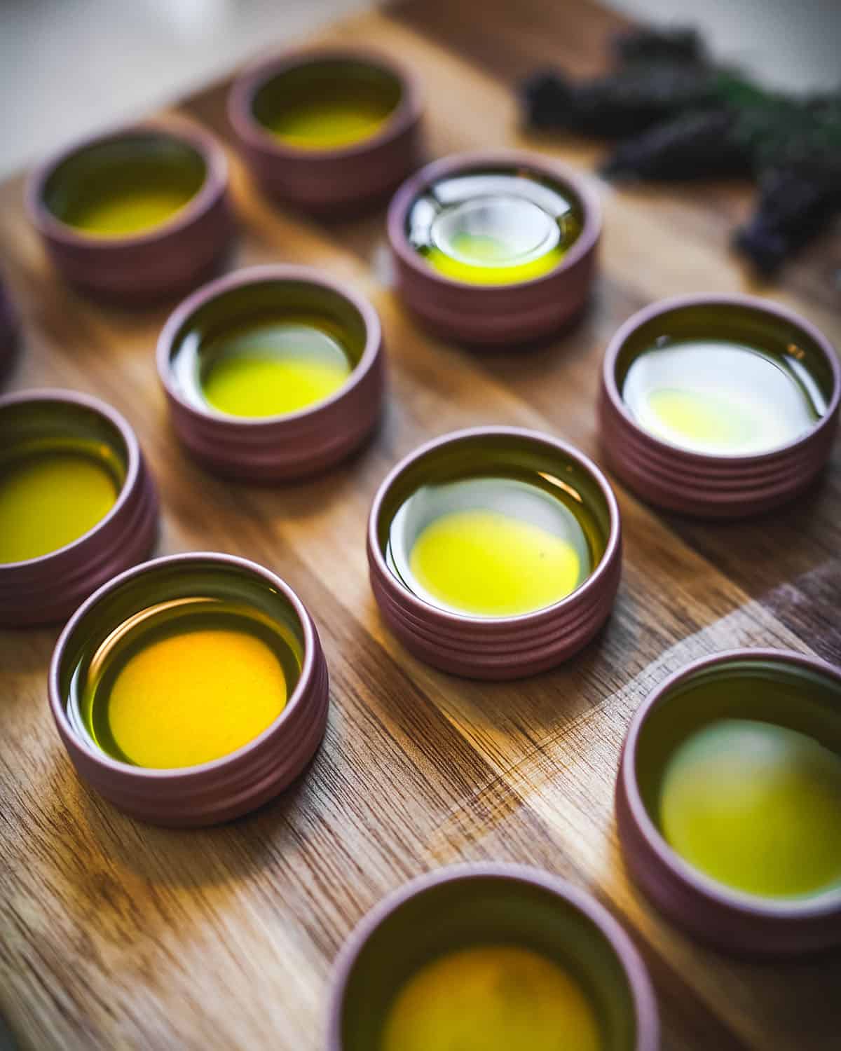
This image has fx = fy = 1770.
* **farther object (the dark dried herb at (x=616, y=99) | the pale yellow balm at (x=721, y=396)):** dark dried herb
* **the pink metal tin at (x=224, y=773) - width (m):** 0.05
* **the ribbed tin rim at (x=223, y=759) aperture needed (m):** 0.05
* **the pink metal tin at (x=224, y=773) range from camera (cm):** 31
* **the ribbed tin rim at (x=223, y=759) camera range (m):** 0.31
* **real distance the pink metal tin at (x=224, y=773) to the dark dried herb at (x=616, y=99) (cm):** 21
